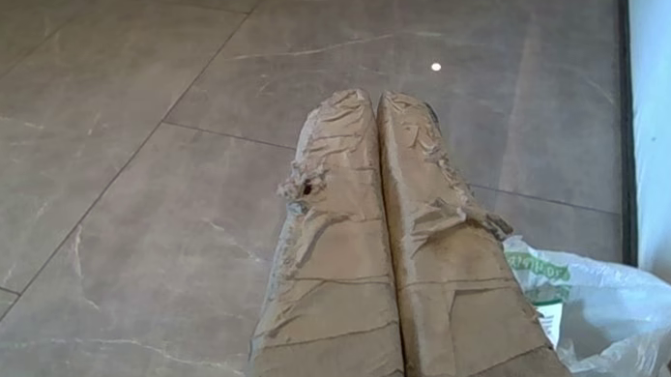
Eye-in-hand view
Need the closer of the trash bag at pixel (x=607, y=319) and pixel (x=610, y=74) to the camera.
The trash bag at pixel (x=607, y=319).
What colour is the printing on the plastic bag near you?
The printing on the bag is green.
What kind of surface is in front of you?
A tiled floor with pale veins
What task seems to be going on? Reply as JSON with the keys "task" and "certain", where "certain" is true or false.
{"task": "possibly picking up or moving a plastic bag", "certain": false}
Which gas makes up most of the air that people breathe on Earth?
Nitrogen
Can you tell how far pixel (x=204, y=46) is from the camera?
About 1.344m.
